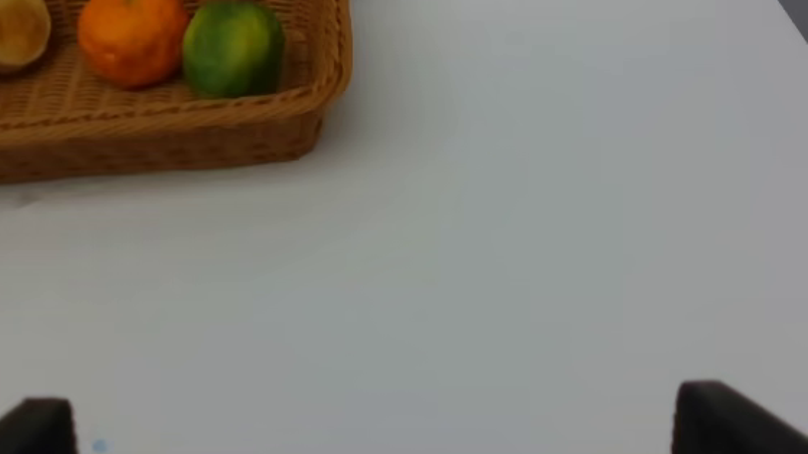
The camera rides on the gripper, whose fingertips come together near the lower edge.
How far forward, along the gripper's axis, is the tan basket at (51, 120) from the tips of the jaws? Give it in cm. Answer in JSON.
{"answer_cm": 38.7}
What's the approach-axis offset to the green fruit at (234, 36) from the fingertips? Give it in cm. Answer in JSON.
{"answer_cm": 44.1}
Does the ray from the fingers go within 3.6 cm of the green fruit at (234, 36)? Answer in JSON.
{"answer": false}
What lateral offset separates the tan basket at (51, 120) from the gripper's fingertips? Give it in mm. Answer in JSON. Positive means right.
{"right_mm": -172}
